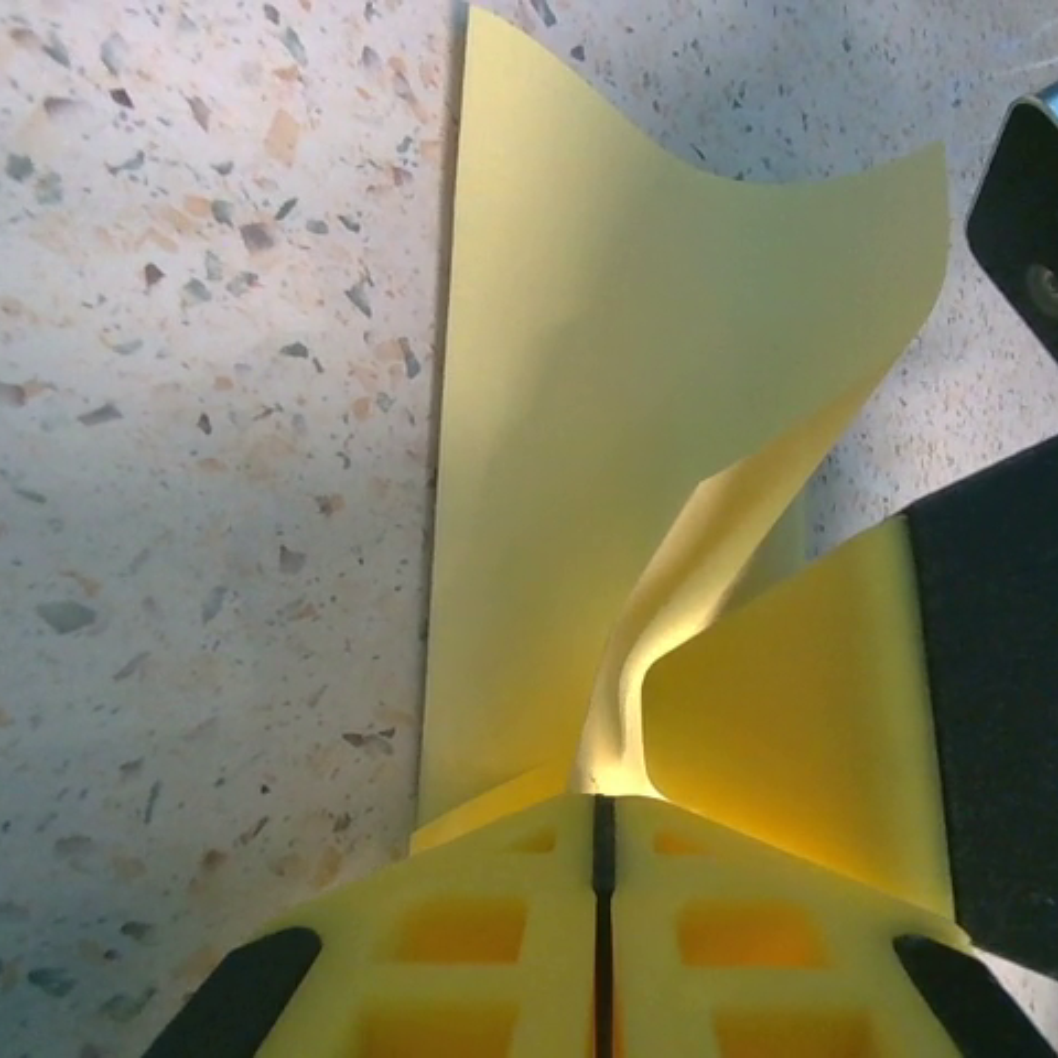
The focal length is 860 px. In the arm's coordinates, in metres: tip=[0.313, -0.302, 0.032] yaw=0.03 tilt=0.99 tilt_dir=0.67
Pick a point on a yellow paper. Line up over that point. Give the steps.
Yellow paper: at (664, 325)
Going straight down, the gripper lands at: (604, 843)
Offset right in the picture ≈ 0.037 m
Offset up in the picture ≈ 0.069 m
Picture right, in the arm's axes = (cos(yaw), sin(yaw)) = (cos(0.03), sin(0.03)) = (1.000, 0.030)
Picture up, in the arm's axes = (-sin(yaw), cos(yaw)) = (-0.030, 1.000)
Move = offset right × picture right + offset up × picture up = 0.037 × (1.000, 0.030) + 0.069 × (-0.030, 1.000) = (0.035, 0.070) m
Goal = tip + move = (0.313, -0.302) + (0.035, 0.070) = (0.348, -0.232) m
Distance to move = √(0.035² + 0.070²) = 0.078 m
Lined up before moving (within 0.02 m)? 0.078 ≥ 0.02, so no
